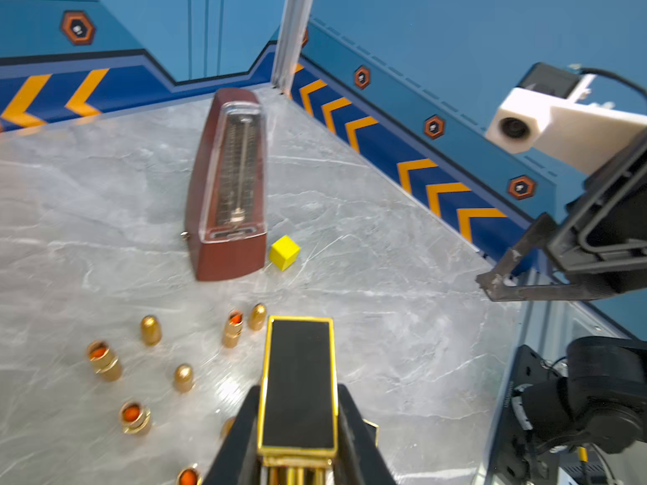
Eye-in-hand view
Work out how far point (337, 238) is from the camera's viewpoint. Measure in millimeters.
471

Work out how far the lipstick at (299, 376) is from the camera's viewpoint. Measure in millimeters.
84

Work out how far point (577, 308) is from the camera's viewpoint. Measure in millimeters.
585

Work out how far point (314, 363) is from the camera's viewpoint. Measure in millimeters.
87

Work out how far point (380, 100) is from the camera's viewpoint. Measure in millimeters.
648

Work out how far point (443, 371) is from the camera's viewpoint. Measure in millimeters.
395

